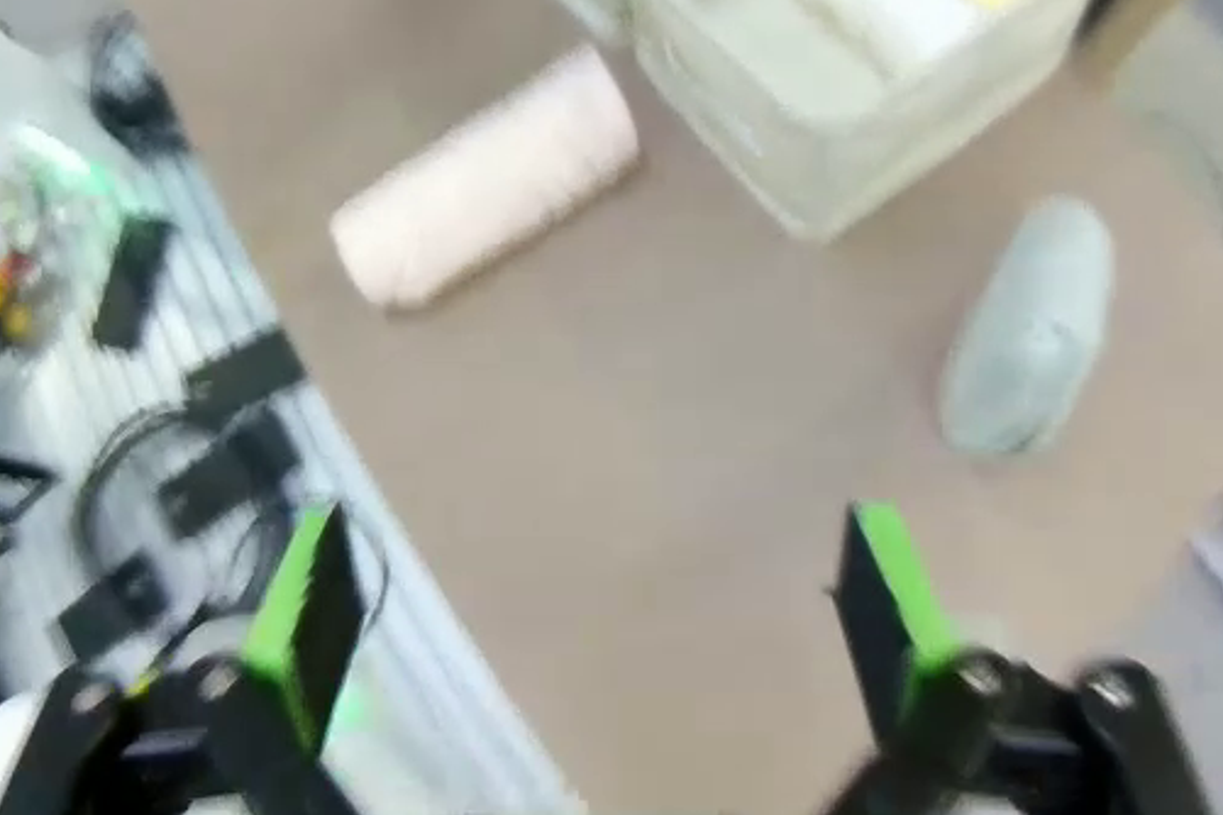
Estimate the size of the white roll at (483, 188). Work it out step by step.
Real size ≈ 21.2 cm
Endpoints: (349, 277), (623, 97)
Size in pixels = √((623 − 349)² + (277 − 97)²) = 328 px
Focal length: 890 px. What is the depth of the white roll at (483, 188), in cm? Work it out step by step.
Distance = focal length × real size ÷ size in pixels = 890 × 21.2 ÷ 328 = 57.5 cm
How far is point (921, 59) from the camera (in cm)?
55.8
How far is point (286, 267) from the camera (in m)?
0.652
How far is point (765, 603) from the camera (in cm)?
51.4
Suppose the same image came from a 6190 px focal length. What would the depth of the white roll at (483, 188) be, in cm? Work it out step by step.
Distance = focal length × real size ÷ size in pixels = 6190 × 21.2 ÷ 328 = 400.1 cm
